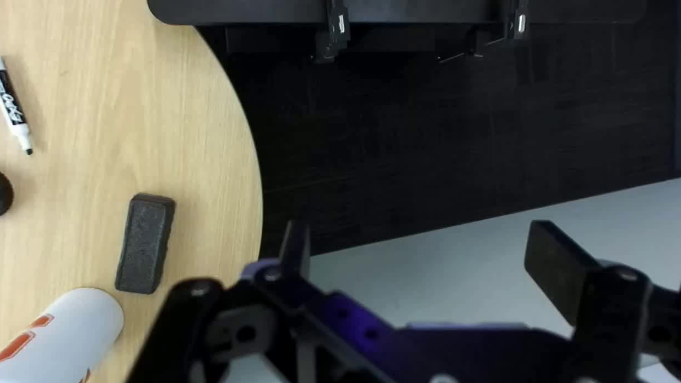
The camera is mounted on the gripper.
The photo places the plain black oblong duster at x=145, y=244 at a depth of 20.3 inches.
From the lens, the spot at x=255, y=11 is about 17.7 inches away.
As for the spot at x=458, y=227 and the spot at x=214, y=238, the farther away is the spot at x=458, y=227.
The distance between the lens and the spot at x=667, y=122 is 62.1 inches.
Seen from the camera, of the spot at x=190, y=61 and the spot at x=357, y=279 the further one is the spot at x=357, y=279.
